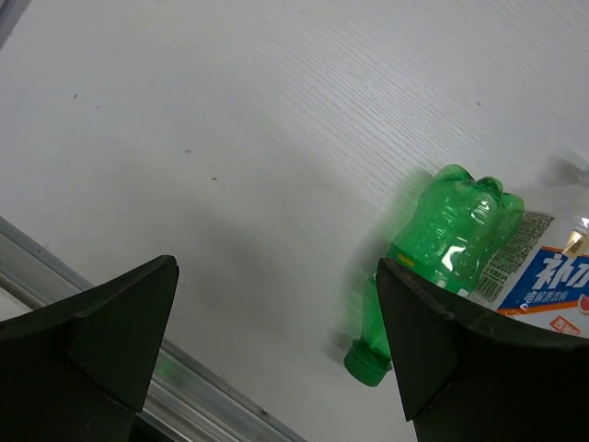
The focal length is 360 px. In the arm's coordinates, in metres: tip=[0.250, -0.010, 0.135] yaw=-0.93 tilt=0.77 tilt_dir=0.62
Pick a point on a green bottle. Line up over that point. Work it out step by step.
Green bottle: pixel (465, 218)
Spot straight below the gripper: (279, 226)
Offset right in the image ≈ 0.116 m
Offset up in the image ≈ 0.012 m
Image right, in the arm's axes = (cos(yaw), sin(yaw)) = (cos(-0.93), sin(-0.93)) = (0.598, -0.802)
Image up, in the arm's axes = (-sin(yaw), cos(yaw)) = (0.802, 0.598)
Move = offset right × image right + offset up × image up = 0.116 × (0.598, -0.802) + 0.012 × (0.802, 0.598) = (0.079, -0.086) m
New position = tip + move = (0.250, -0.010) + (0.079, -0.086) = (0.329, -0.096) m
Length of the move = √(0.079² + (-0.086)²) = 0.117 m
Already lined up (within 0.02 m)? 0.117 ≥ 0.02, so no
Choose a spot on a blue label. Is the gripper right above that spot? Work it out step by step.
Blue label: pixel (555, 280)
Spot straight below the gripper: (279, 226)
Offset right in the image ≈ 0.166 m
Offset up in the image ≈ -0.023 m
Image right, in the arm's axes = (cos(yaw), sin(yaw)) = (cos(-0.93), sin(-0.93)) = (0.598, -0.802)
Image up, in the arm's axes = (-sin(yaw), cos(yaw)) = (0.802, 0.598)
Move = offset right × image right + offset up × image up = 0.166 × (0.598, -0.802) + (-0.023) × (0.802, 0.598) = (0.081, -0.147) m
New position = tip + move = (0.250, -0.010) + (0.081, -0.147) = (0.331, -0.157) m
Length of the move = √(0.081² + (-0.147)²) = 0.168 m
Lined up (within 0.02 m)? 0.168 ≥ 0.02, so no
